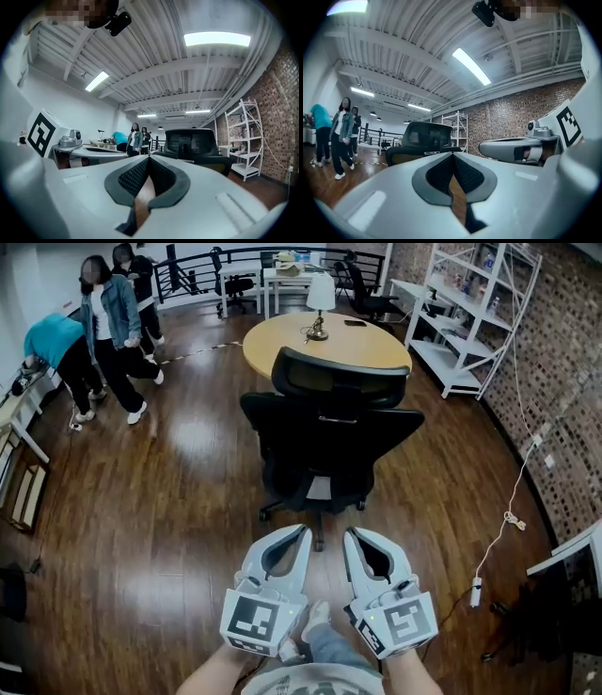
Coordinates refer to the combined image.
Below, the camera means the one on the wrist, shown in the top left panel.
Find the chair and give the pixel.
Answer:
(191, 141)

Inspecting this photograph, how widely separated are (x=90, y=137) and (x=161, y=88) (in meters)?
3.743

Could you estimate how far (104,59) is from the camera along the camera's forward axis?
1.430 metres

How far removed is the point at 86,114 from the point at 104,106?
103.1 cm

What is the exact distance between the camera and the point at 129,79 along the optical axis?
2025mm

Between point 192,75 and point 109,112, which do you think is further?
point 109,112

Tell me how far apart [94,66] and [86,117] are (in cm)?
206.6

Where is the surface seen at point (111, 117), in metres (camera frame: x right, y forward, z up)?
(-2.133, 3.650, 0.096)

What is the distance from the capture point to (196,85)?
223.4 cm

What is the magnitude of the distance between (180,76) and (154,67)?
903 mm

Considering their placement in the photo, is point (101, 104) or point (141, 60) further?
point (101, 104)

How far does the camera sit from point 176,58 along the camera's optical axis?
142.1cm

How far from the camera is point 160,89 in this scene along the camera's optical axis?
2762mm

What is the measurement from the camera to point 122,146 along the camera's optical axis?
2.346 meters

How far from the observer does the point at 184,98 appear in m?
2.759

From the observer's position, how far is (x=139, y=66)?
1.765 metres

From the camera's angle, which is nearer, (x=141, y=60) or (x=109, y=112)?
(x=141, y=60)

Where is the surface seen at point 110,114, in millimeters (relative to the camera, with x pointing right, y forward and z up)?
(-2175, 3568, 274)
